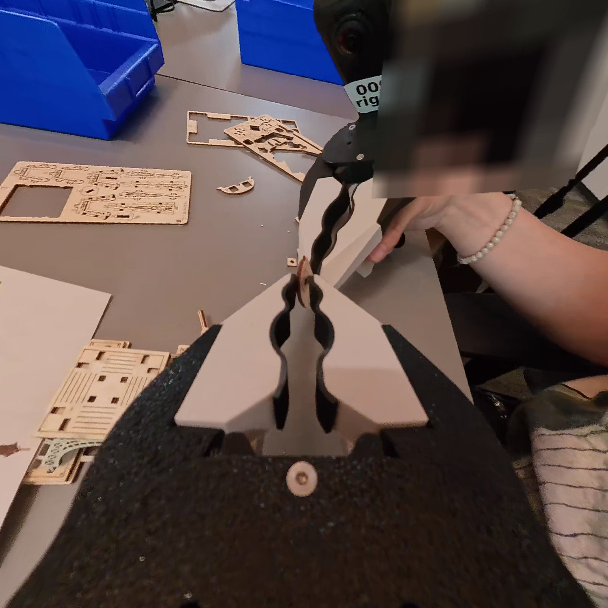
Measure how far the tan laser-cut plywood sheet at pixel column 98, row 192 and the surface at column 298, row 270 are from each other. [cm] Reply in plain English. About 25.2 centimeters, straight-line.
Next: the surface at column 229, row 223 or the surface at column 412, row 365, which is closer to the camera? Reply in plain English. It looks like the surface at column 412, row 365 is nearer.
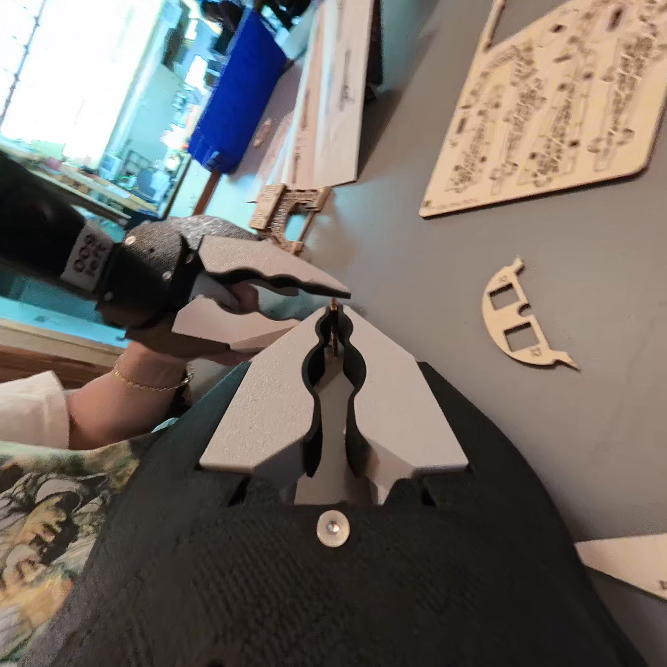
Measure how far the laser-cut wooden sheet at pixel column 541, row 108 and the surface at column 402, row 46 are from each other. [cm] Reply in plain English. About 20.3 centimeters, straight-line.
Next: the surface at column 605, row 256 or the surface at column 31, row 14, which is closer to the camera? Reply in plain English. It looks like the surface at column 605, row 256 is nearer.
